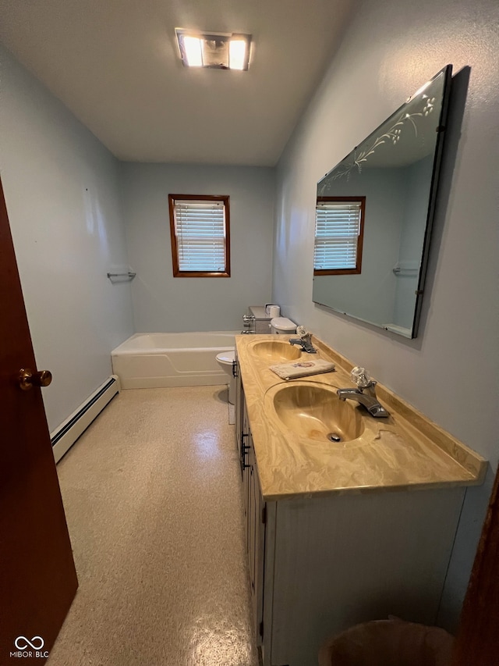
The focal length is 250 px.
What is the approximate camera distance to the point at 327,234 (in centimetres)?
160

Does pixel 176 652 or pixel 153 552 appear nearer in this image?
pixel 176 652

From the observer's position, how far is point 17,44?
58.5 inches

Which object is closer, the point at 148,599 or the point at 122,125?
the point at 148,599

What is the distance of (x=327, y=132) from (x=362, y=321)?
4.04 ft

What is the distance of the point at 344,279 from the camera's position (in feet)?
4.66

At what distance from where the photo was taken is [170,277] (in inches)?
141

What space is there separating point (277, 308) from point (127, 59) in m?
2.21

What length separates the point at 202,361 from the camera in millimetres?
3123

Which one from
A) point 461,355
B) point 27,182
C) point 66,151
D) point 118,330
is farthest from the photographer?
point 118,330

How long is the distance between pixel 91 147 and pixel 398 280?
10.2 feet

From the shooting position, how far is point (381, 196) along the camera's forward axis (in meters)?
1.09

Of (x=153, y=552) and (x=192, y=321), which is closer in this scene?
(x=153, y=552)

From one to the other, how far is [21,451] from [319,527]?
937 mm

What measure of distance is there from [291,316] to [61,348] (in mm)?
1993

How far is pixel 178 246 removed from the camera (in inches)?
140

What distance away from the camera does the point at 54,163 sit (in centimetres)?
197

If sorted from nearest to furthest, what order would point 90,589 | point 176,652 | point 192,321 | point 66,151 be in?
point 176,652
point 90,589
point 66,151
point 192,321

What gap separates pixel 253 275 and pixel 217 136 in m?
1.66

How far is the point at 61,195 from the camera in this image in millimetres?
2039

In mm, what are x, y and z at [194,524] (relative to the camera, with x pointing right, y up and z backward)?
(-302, -1051, -1402)

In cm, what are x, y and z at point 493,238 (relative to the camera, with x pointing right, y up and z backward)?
(59, 23, -62)

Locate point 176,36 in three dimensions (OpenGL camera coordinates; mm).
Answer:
(-405, 1648, -1418)
